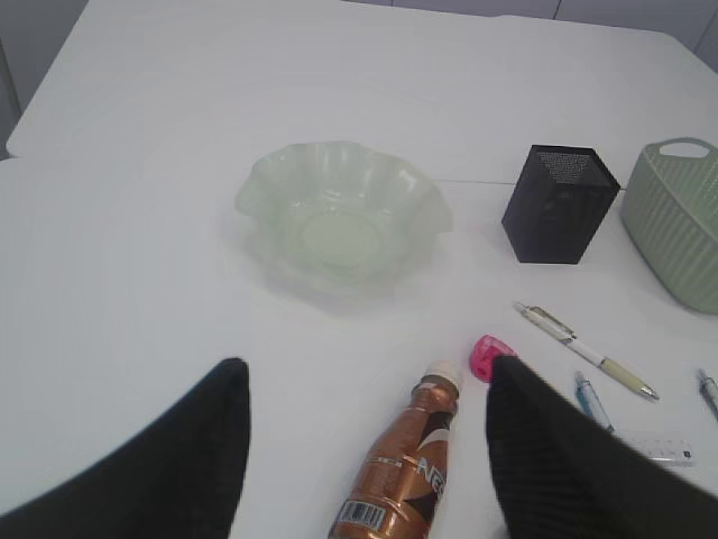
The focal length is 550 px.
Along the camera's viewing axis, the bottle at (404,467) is 14 inches out.
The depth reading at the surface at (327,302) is 21 inches.
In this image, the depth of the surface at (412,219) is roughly 24 inches.
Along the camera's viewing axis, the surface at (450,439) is 17 inches out.
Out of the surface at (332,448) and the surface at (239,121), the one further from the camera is the surface at (239,121).
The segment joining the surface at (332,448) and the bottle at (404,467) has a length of 3 inches.
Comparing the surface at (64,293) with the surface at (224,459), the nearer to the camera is the surface at (224,459).
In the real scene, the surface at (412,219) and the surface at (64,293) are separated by 14 inches, point to point.
